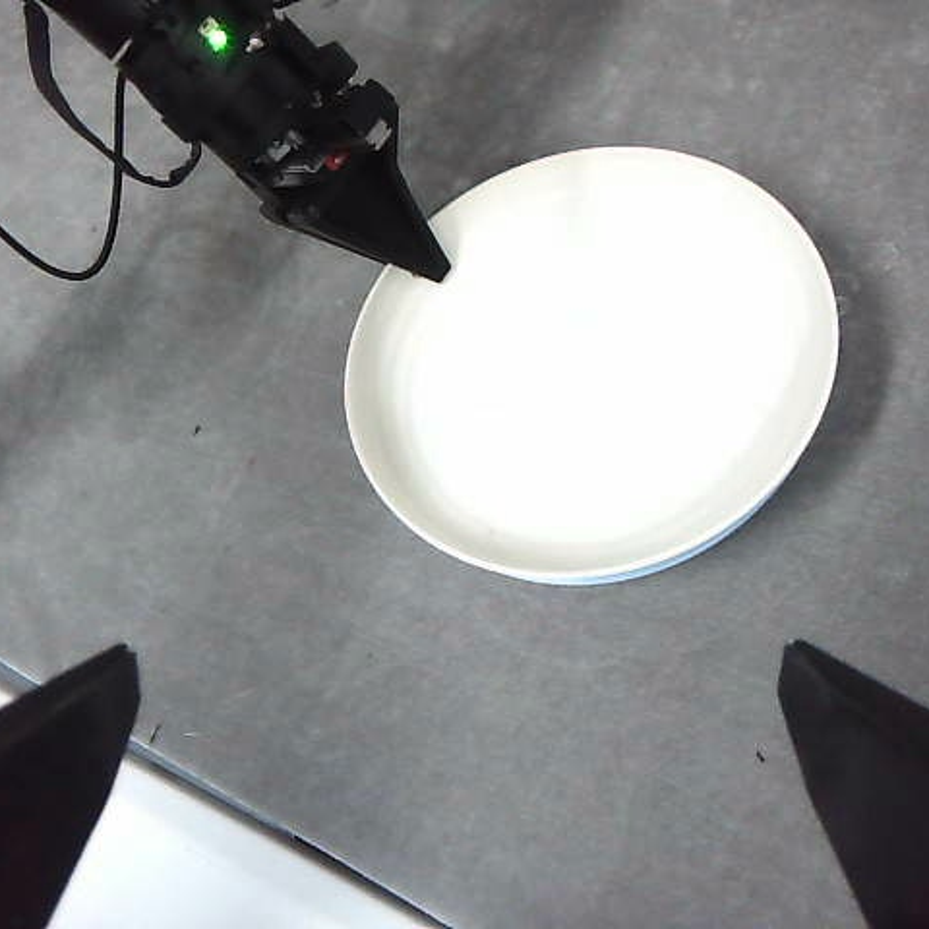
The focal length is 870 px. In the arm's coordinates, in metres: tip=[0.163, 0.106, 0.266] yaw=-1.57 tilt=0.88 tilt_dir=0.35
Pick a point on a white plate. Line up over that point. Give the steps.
White plate: pixel (573, 411)
Spot straight below the gripper: (703, 801)
Gap right in the image ≈ -0.036 m
Gap up in the image ≈ 0.163 m
Image right, in the arm's axes = (cos(yaw), sin(yaw)) = (cos(-1.57), sin(-1.57)) = (0.001, -1.000)
Image up, in the arm's axes = (-sin(yaw), cos(yaw)) = (1.000, 0.001)
Move = gap right * image right + gap up * image up = -0.036 * (0.001, -1.000) + 0.163 * (1.000, 0.001) = (0.163, 0.036) m
Target = tip + move = (0.163, 0.106) + (0.163, 0.036) = (0.326, 0.142) m
Length of the move = sqrt(0.163^2 + 0.036^2) = 0.167 m
Already lined up (within 0.02 m)? 0.167 >= 0.02, so no
